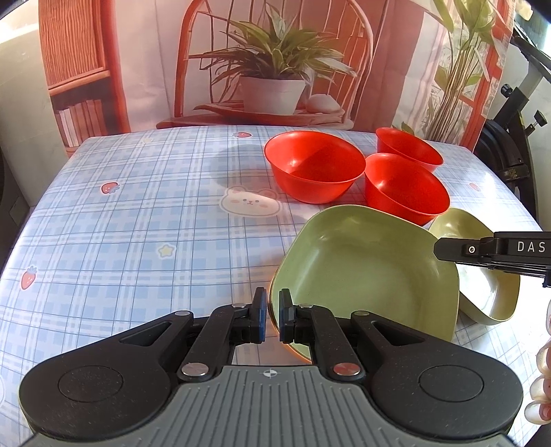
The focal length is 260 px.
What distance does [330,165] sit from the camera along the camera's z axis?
32.0 cm

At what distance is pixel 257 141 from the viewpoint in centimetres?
39.3

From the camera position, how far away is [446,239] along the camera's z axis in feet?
0.56

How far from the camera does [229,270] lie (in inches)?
8.91

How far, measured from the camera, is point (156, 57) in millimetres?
385

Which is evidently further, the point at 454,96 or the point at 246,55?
the point at 454,96

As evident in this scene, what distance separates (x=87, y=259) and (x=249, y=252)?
0.17m

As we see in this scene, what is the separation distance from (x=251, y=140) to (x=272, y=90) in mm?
183

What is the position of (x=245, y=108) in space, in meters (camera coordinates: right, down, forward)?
(-0.054, -0.268, 0.511)

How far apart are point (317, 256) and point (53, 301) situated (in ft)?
0.84

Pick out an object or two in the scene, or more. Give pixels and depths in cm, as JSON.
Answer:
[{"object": "checked tablecloth", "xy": [138, 213], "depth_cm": 26.3}, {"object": "green plate", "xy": [365, 272], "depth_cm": 21.0}]

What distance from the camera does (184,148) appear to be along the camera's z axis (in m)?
0.36

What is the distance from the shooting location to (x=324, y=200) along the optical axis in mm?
276

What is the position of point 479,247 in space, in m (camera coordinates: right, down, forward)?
(0.155, 0.011, 0.144)

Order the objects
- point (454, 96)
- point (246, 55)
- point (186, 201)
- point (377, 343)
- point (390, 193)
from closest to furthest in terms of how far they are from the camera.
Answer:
point (377, 343)
point (186, 201)
point (390, 193)
point (246, 55)
point (454, 96)

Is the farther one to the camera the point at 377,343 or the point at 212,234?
the point at 212,234

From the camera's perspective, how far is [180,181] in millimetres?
307

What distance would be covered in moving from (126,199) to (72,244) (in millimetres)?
87
